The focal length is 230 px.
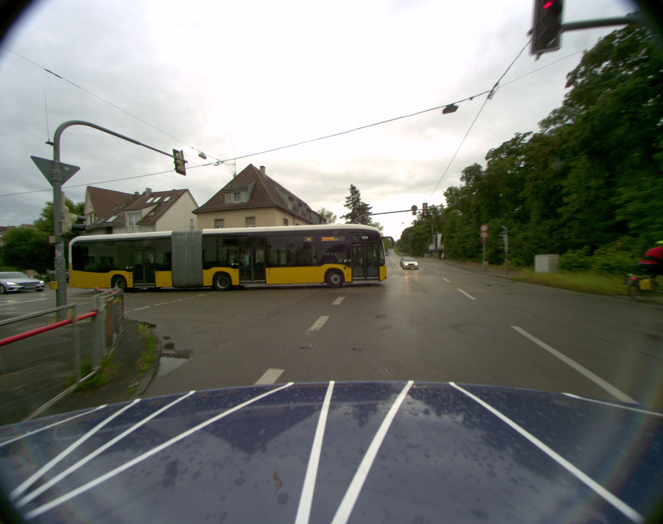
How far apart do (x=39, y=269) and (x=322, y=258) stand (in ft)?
146

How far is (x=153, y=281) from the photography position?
40.8ft

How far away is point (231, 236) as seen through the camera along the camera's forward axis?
1214cm

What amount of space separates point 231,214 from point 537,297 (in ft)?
88.0

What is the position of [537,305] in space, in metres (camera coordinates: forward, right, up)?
(6.78, 5.97, -1.19)

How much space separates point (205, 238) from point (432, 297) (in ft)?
36.8

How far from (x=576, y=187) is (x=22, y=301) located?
116 feet

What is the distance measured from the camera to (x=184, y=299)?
378 inches

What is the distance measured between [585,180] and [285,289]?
22.4 metres

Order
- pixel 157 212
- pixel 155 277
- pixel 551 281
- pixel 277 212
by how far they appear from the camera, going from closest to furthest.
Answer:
pixel 551 281 < pixel 155 277 < pixel 277 212 < pixel 157 212

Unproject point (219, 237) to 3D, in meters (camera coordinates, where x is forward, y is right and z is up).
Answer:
(12.10, -5.90, 1.41)

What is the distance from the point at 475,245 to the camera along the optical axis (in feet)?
110

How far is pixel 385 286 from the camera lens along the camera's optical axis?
1219cm

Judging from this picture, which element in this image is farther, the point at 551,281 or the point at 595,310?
the point at 551,281

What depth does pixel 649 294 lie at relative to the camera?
7072 mm

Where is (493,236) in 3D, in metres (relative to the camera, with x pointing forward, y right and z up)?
(28.31, 19.51, 3.37)

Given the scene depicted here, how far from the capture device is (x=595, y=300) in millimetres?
7578

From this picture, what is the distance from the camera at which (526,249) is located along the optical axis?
22633 mm

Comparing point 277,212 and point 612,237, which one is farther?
point 277,212

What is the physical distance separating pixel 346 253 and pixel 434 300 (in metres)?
6.61

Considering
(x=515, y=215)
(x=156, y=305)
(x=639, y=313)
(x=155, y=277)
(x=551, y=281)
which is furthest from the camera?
(x=515, y=215)

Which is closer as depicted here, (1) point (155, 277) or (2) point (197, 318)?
(2) point (197, 318)

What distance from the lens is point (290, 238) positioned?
39.3 feet
